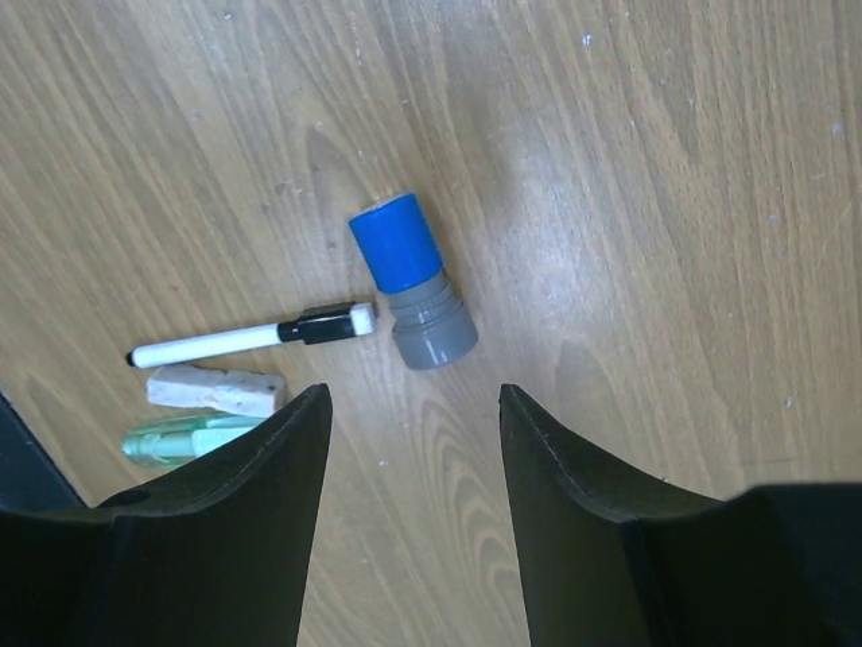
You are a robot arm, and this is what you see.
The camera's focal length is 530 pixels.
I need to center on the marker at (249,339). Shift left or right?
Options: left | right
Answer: left
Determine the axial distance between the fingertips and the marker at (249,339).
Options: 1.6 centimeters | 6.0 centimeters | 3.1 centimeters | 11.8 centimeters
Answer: 6.0 centimeters
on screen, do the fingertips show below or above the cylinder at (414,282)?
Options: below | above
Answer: below
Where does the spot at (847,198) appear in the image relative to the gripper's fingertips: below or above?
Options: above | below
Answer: above
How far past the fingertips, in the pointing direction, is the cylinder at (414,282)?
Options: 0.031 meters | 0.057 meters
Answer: 0.057 meters
